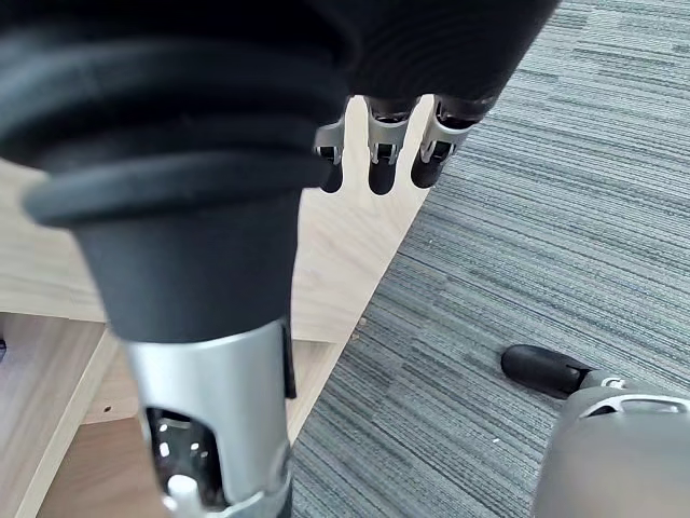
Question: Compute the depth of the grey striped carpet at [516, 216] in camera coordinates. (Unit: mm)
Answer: 583

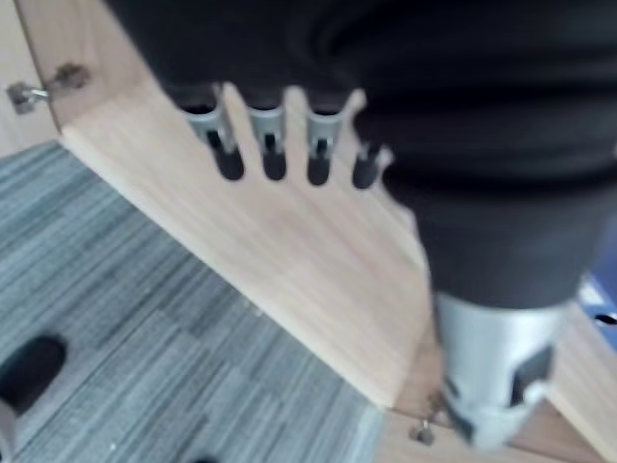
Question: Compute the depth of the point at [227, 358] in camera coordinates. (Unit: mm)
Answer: 570

